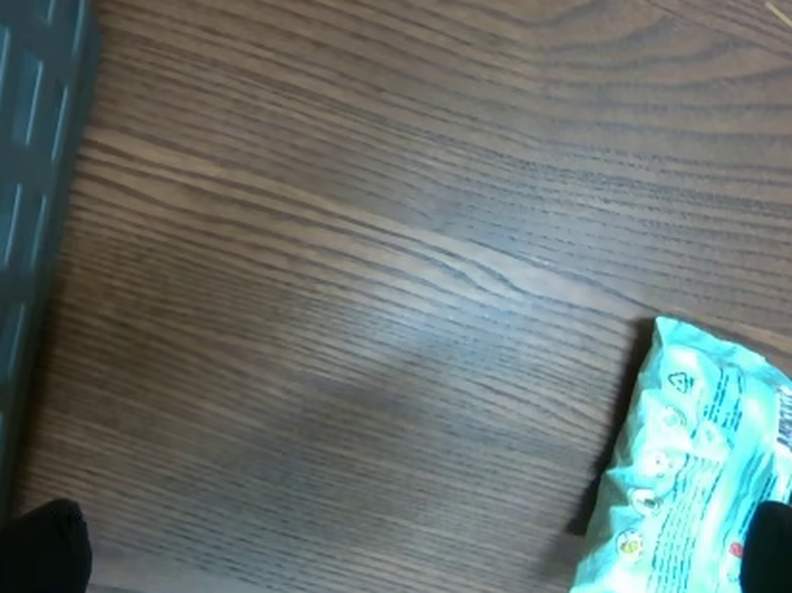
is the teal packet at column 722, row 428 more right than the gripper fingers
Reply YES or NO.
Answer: YES
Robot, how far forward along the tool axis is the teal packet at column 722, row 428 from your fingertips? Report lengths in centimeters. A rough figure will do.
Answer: 13
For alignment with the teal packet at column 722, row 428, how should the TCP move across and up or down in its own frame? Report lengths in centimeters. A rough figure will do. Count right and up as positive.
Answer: (13, -8)
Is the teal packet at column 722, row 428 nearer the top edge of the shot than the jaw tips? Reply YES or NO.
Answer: YES
